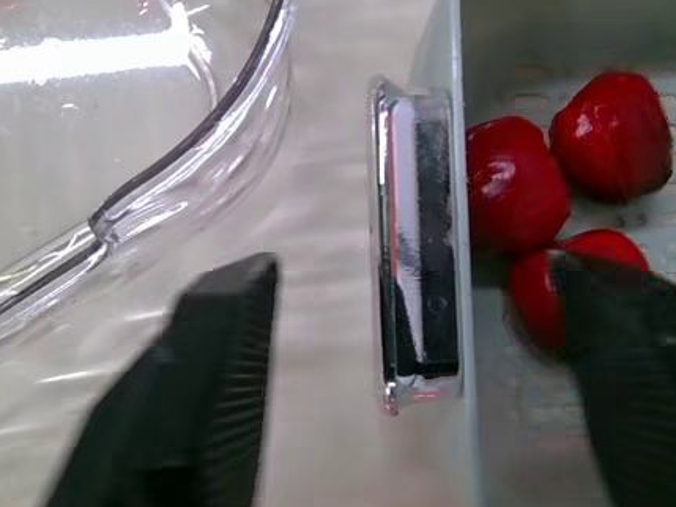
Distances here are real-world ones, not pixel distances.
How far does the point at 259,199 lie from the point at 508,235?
0.06 metres

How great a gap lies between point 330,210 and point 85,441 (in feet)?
0.27

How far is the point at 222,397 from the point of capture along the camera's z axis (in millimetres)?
71

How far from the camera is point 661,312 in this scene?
0.07 meters

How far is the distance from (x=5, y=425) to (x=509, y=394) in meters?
0.11

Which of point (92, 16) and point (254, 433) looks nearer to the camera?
point (254, 433)

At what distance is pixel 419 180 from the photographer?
9.0cm

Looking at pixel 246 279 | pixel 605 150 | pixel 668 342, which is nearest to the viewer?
pixel 668 342

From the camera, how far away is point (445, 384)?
0.283 feet

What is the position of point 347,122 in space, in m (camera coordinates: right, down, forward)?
(0.002, -0.031, 0.144)

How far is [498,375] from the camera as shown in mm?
141

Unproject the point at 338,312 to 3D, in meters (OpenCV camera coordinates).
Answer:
(0.000, 0.013, 0.140)

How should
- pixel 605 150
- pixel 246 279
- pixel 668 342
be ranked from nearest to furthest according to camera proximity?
pixel 668 342
pixel 246 279
pixel 605 150

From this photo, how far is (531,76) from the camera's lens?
15.1 centimetres

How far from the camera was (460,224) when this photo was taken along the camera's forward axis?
0.293 ft

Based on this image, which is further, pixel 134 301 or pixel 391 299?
pixel 134 301

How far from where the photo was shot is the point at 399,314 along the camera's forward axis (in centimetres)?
8.8

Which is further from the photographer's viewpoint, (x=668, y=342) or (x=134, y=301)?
(x=134, y=301)

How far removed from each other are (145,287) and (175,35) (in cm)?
6.0

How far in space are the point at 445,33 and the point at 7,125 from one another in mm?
106

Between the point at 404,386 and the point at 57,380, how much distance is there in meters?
0.09

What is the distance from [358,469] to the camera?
136mm

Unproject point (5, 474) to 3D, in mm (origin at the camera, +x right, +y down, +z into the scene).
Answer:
(-72, 48, 139)
